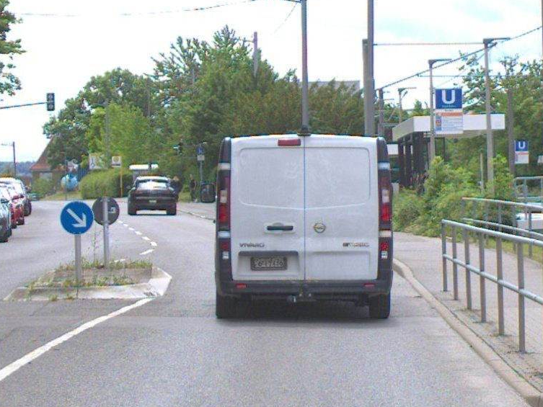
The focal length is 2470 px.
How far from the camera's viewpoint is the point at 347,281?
24.7m

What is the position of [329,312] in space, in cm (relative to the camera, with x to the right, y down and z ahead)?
(63, 118, 2680)

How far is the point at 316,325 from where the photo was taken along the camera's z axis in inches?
977

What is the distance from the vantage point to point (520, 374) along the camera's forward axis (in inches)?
738

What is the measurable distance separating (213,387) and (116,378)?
1.05 m

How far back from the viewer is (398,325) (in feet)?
81.7

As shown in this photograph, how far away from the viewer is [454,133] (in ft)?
213

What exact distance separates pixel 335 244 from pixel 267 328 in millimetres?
1140

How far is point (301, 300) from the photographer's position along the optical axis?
81.0ft

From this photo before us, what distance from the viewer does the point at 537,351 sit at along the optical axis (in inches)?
811

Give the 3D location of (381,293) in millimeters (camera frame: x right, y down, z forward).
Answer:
(1099, 890, 24569)

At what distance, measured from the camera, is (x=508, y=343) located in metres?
21.8

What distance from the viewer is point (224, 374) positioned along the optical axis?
18.6 metres

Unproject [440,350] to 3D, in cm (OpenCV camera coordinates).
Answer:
(147, 127, 2147)
